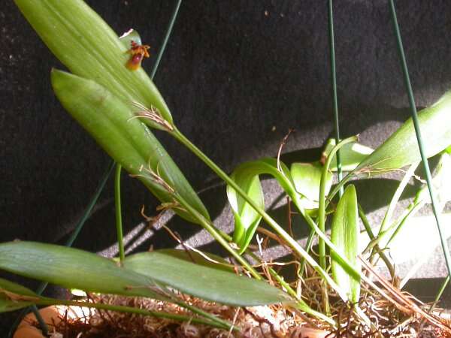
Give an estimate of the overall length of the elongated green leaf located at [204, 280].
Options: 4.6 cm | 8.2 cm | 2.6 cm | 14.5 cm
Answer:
8.2 cm
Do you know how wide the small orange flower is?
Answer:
1.1 cm.
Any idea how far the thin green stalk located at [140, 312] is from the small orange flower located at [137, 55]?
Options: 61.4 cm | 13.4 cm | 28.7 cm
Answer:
13.4 cm
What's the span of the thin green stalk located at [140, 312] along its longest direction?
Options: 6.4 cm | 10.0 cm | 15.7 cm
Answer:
10.0 cm
